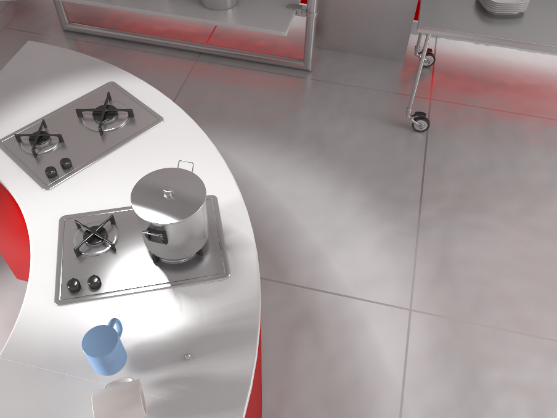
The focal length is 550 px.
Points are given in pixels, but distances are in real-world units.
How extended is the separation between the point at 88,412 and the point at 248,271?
51 centimetres

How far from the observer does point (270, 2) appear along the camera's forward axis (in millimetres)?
3232

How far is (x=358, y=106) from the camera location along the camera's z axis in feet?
10.8

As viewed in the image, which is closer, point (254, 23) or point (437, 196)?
point (437, 196)

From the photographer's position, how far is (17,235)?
2.02 meters

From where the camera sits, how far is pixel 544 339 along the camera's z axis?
233cm

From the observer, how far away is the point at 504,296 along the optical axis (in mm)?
2463

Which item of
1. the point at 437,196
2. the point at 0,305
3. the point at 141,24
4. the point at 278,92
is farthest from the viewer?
the point at 141,24

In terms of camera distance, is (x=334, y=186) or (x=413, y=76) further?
(x=413, y=76)

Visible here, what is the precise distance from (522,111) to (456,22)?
937 millimetres

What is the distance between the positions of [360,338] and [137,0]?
2.30 m

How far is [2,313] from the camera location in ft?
7.76

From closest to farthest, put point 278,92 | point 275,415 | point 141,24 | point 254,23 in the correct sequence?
1. point 275,415
2. point 254,23
3. point 278,92
4. point 141,24

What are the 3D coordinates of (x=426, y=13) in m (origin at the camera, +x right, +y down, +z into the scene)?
(0.73, -0.96, 2.69)

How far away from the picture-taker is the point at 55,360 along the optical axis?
4.30 ft

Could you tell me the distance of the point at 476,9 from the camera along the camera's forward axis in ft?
8.95

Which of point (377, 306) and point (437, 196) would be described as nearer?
point (377, 306)

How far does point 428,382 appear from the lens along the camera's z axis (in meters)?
2.20

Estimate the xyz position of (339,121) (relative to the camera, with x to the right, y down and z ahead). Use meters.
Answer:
(0.36, -0.51, 3.19)

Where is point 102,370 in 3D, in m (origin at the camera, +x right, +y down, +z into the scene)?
(-0.40, 0.37, 1.24)

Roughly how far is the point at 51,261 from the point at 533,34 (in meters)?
2.35

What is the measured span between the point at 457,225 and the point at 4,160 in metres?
2.03

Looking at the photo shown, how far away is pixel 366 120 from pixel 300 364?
1567 millimetres
